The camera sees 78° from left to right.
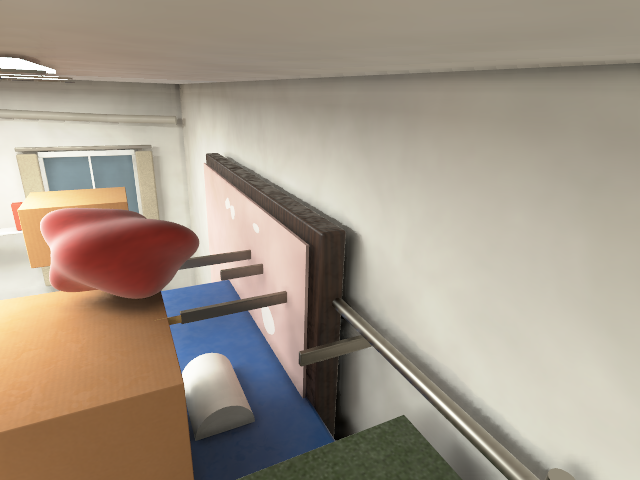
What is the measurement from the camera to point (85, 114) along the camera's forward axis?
135.43 inches

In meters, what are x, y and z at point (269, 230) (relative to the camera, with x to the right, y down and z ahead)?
(-0.181, -0.034, 1.428)

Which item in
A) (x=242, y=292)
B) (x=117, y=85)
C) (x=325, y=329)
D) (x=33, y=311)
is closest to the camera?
(x=33, y=311)

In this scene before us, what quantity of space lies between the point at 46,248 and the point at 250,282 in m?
0.787

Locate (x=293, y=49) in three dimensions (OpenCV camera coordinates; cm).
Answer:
(-3.2, -23.0, 47.9)

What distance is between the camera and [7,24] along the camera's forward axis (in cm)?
35.7

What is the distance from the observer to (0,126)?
3.293 m

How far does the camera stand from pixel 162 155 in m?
3.915

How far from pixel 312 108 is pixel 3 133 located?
3322mm

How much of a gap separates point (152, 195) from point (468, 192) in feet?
12.057

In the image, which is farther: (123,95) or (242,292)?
(123,95)

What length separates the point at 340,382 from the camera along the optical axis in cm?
139.2

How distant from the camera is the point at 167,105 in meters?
3.792

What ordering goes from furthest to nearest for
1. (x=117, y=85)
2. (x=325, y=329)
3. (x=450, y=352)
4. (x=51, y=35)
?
1. (x=117, y=85)
2. (x=325, y=329)
3. (x=450, y=352)
4. (x=51, y=35)

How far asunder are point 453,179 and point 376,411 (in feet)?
2.474

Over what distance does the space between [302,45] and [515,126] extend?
1.346 ft

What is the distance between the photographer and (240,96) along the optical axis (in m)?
2.038

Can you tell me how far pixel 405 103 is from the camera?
0.899 metres

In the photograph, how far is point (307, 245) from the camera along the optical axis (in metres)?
1.148

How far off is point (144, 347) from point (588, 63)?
91.0 cm

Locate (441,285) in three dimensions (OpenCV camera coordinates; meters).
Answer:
(0.265, 0.099, 0.868)

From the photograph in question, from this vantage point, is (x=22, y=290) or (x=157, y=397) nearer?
(x=157, y=397)
